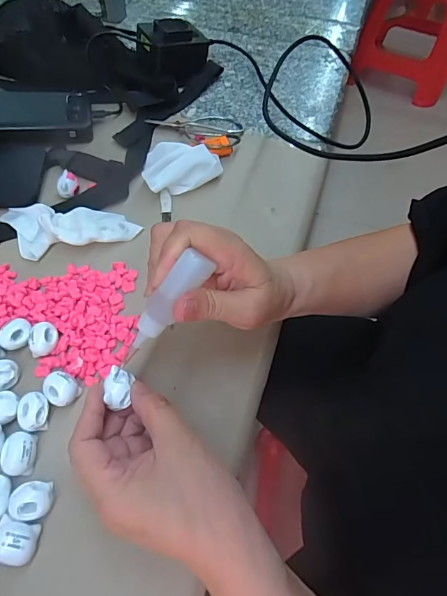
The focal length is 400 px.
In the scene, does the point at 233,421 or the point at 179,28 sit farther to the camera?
the point at 179,28

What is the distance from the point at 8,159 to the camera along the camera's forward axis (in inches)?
16.06

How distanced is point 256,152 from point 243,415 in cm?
28.6

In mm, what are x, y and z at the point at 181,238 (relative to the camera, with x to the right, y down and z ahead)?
(-26, -37, 244)

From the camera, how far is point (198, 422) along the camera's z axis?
305 mm

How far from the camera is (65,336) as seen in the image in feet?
1.055

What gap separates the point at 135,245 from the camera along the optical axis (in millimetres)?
375

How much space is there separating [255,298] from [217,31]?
0.530m

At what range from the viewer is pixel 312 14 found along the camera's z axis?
2.092 ft

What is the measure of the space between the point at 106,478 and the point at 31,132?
0.366m

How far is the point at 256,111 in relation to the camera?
1.600 feet

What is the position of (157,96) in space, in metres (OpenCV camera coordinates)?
(-0.083, -0.257, 0.479)

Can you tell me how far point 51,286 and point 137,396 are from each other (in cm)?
14.4

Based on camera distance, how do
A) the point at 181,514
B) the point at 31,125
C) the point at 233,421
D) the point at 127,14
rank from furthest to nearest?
1. the point at 127,14
2. the point at 31,125
3. the point at 233,421
4. the point at 181,514

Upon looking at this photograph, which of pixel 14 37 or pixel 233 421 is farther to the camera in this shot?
pixel 14 37

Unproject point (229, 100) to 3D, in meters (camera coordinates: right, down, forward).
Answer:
(0.009, -0.259, 0.501)

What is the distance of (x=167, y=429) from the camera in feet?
0.829

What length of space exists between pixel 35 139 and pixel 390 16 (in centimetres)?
182.7

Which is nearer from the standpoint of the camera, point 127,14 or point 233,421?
point 233,421

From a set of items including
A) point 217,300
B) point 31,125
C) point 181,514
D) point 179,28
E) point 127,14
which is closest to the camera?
point 181,514

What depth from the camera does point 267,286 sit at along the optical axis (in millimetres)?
272

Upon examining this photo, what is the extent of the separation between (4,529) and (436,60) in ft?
6.716

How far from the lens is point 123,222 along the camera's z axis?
378 millimetres
